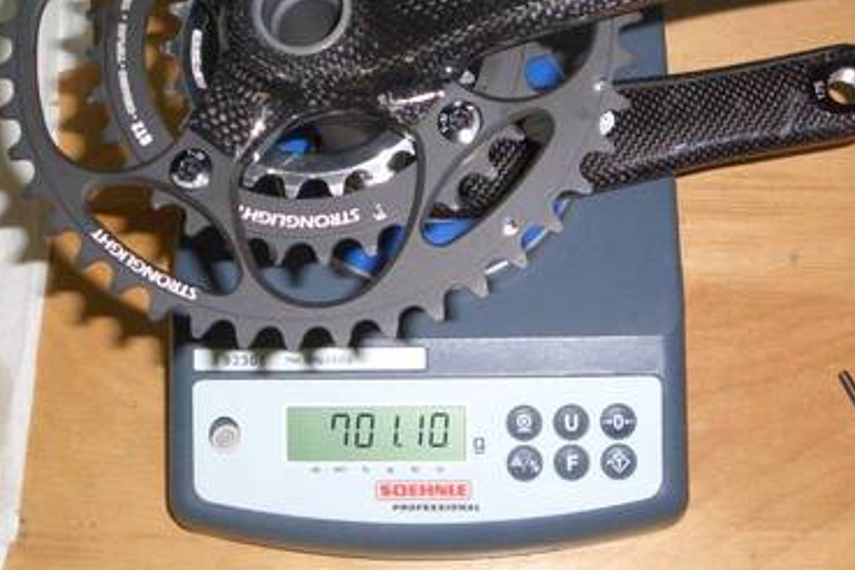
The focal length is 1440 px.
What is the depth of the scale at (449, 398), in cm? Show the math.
Endpoints: (165, 419), (686, 351)
True size ≈ 20.6 cm
Size in pixels = √((686 − 165)² + (419 − 351)²) = 525 px
Distance from the camera = focal length × true size / size in pixels = 1440 × 20.6 / 525 = 56.5 cm
